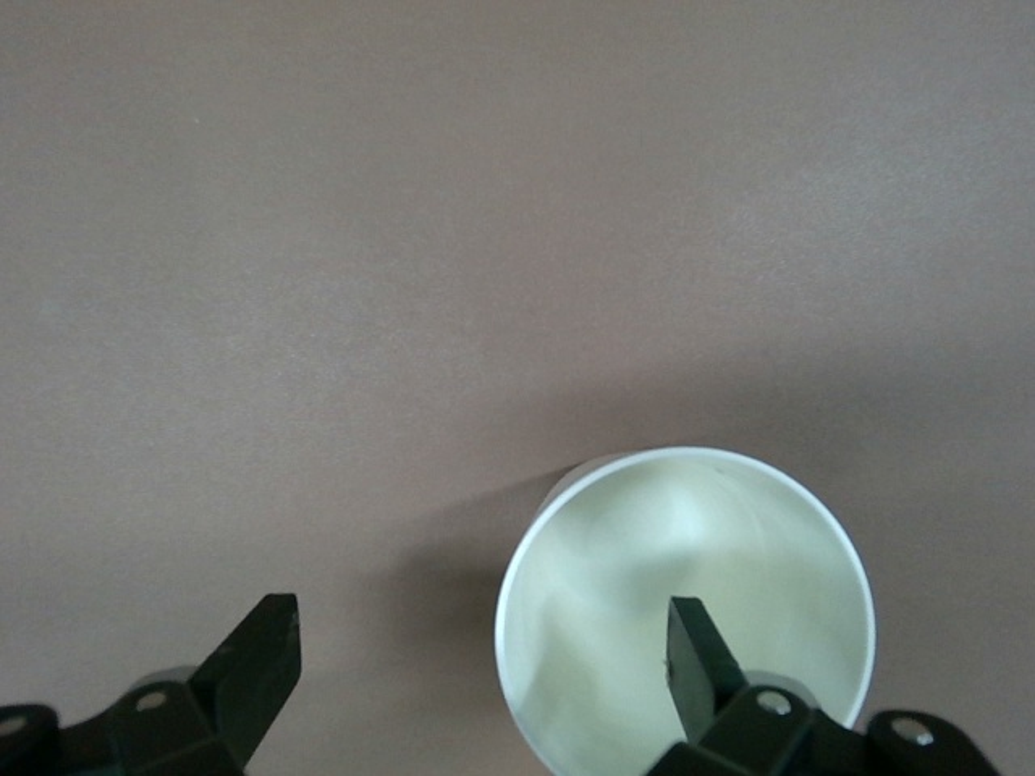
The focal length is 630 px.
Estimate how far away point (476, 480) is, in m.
0.210
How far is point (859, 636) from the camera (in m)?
0.131
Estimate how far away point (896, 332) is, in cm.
20.9
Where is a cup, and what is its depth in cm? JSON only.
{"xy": [641, 529], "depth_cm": 20.8}
